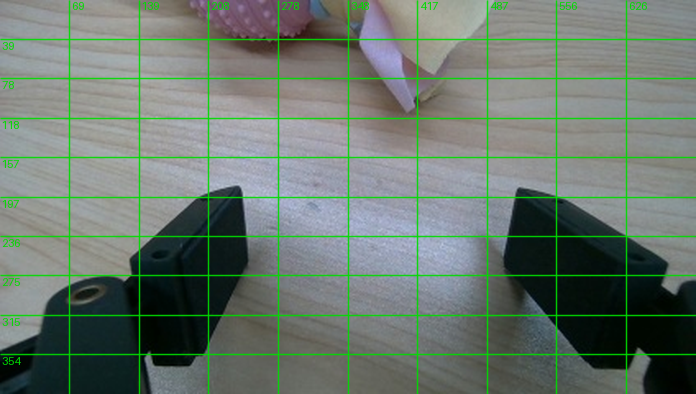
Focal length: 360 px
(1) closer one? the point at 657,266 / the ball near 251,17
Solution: The point at 657,266 is the nearer one.
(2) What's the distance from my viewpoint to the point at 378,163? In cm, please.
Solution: Approximately 11.7 centimetres.
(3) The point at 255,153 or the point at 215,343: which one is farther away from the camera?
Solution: The point at 255,153 is farther.
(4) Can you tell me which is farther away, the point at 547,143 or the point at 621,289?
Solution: My answer is the point at 547,143.
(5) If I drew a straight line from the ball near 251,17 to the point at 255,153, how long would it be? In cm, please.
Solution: It comes to 4.6 centimetres.
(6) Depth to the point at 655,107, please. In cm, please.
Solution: About 12.9 centimetres from the camera.
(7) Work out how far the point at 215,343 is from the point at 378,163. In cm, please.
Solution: The distance is about 7.1 centimetres.
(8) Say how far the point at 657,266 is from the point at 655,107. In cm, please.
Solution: roughly 10.3 centimetres
